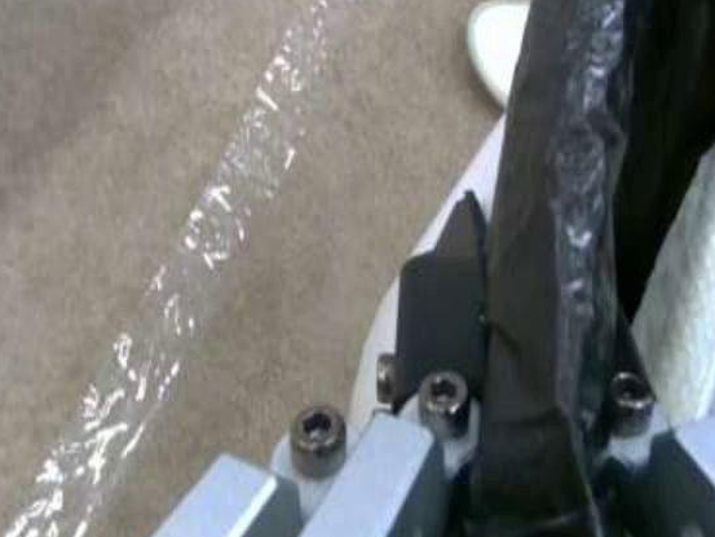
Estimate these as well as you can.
### which one closer to camera, the spot at pixel <622, 449> or the spot at pixel <301, 339>? Answer in a sentence.
The spot at pixel <622, 449> is closest.

### What's the range from the camera to the spot at pixel <398, 197>? Tell me briefly.
54.7 centimetres, roughly.

### What's the range from the camera to the spot at pixel <261, 153>? Tell me briefly.
Close to 53.0 centimetres.

### Say the depth of the spot at pixel <149, 400>. Tell me briefly.
45.6 centimetres, roughly.

